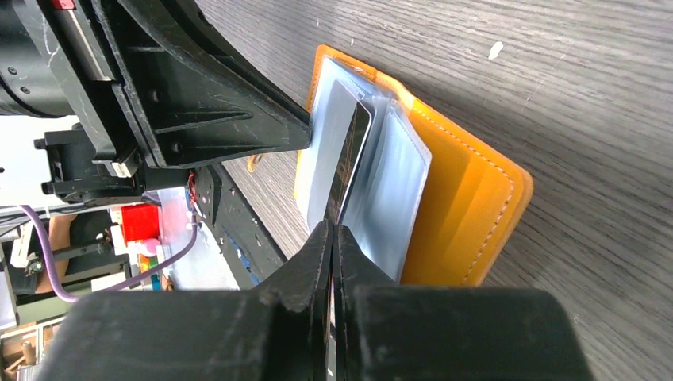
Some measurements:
Operator: Find the distance between point (1, 193) and the camera.
Robot: Around 0.331 m.
Operator: Report the depth value at point (1, 259).
Robot: Around 0.654 m.
Operator: camera to point (213, 141) distance pls
Robot: Around 0.188 m.
